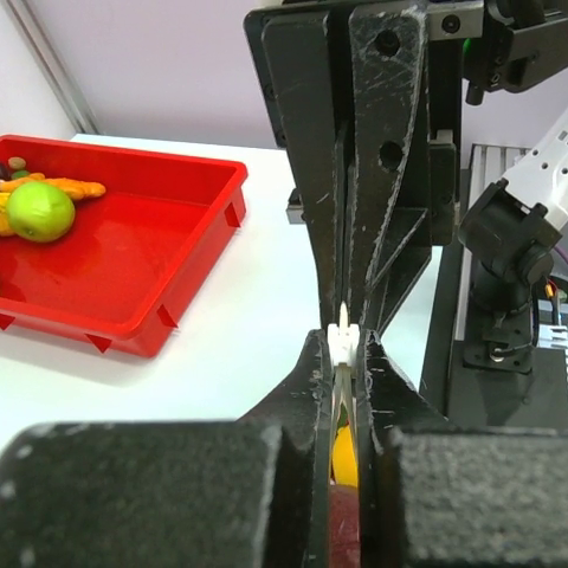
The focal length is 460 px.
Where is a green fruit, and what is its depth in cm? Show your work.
Pixel: (42, 212)
Edge pixels: (27, 238), (53, 186)
Size in the image = sqrt((53 - 27)^2 + (238 - 186)^2) = 58 px
Actual size: about 7.9 cm
Distance = focal length * actual size / size in the image = 460 * 7.9 / 58 = 62.7 cm
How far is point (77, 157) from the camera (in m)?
0.70
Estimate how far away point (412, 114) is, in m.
0.15
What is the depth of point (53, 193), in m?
0.63
